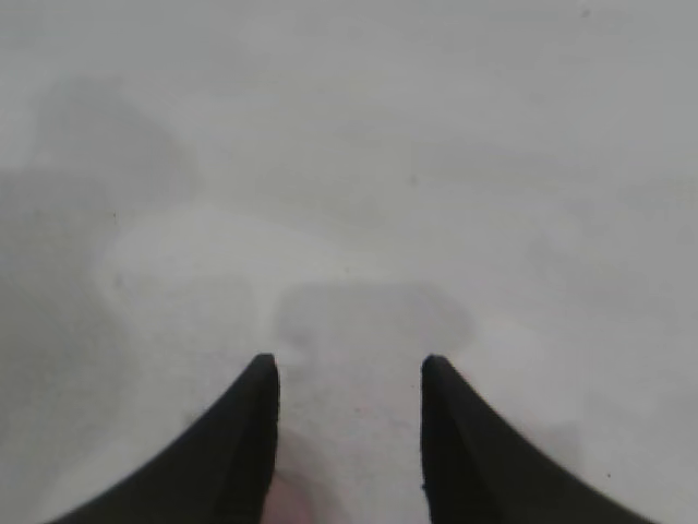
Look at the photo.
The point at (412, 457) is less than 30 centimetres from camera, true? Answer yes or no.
yes
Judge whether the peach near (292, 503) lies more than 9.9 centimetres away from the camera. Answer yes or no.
yes
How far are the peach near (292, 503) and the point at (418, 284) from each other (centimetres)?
10.0 centimetres
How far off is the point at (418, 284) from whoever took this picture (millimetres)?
235 millimetres
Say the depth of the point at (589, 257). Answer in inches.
9.2 inches
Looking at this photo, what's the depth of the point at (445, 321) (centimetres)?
23.1 centimetres
